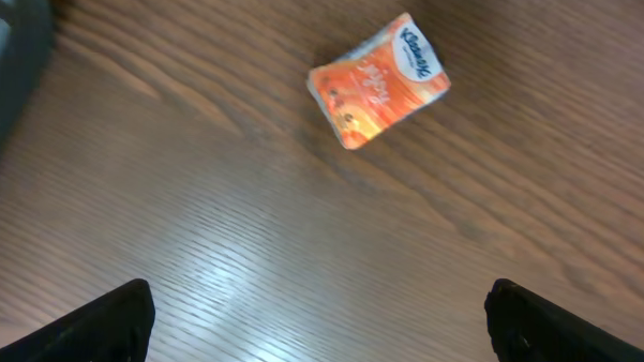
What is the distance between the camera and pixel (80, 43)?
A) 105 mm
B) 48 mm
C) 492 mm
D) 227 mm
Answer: D
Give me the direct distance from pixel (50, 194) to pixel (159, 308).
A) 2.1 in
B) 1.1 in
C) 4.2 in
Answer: C
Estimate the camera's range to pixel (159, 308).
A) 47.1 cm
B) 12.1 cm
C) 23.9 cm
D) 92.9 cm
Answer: C
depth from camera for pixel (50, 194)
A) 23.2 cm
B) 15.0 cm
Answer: A
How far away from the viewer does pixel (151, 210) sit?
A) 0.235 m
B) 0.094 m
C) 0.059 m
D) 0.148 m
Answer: A
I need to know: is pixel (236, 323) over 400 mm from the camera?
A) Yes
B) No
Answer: B
